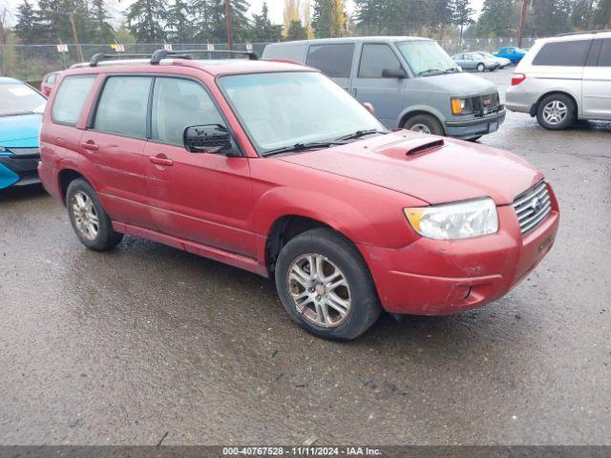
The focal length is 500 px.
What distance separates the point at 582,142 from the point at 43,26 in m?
57.8

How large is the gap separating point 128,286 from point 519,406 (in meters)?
3.16

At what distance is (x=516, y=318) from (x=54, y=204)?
6.15 metres

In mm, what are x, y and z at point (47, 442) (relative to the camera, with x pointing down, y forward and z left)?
(1096, 2555, 1326)

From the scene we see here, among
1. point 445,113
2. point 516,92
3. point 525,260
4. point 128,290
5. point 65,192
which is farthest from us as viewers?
point 516,92

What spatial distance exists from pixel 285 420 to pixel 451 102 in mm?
6655

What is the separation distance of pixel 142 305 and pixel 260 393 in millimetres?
1533

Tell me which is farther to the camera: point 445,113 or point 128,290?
point 445,113

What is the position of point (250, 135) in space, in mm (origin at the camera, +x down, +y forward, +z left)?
(-660, 3527, 389)

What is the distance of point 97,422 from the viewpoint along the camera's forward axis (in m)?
2.68

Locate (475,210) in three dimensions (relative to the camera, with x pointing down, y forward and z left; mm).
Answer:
(-106, 2840, -973)

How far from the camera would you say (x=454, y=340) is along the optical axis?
3.30 metres

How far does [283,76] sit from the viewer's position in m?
4.18

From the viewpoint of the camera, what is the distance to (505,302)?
12.3 feet

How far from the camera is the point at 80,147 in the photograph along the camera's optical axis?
4.70m

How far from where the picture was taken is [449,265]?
2754 millimetres

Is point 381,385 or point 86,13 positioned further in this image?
point 86,13

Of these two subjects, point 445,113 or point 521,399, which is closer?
point 521,399

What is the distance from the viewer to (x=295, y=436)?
2.54m

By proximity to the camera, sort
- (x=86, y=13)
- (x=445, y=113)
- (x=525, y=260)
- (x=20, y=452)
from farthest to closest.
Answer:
(x=86, y=13)
(x=445, y=113)
(x=525, y=260)
(x=20, y=452)

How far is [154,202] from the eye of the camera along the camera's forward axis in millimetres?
4156

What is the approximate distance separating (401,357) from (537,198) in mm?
1383

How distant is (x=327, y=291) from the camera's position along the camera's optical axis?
3.23 m
